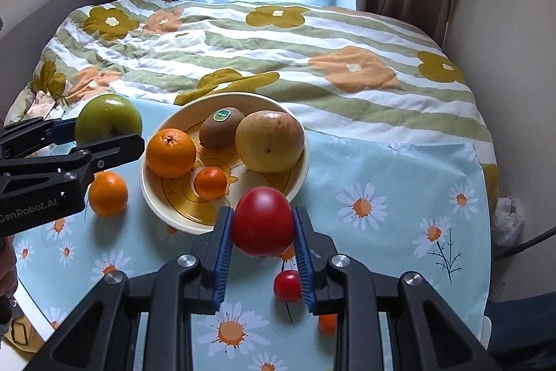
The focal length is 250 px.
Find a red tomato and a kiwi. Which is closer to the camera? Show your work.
Red tomato: pixel (263, 227), depth: about 9.9 cm
Kiwi: pixel (217, 134), depth: about 28.6 cm
Comparison: 9.9 < 28.6
Closer to the camera: red tomato
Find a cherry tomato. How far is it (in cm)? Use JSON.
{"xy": [287, 290], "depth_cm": 18.9}
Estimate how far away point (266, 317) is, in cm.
19.2
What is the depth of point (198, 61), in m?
0.792
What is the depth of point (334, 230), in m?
0.241
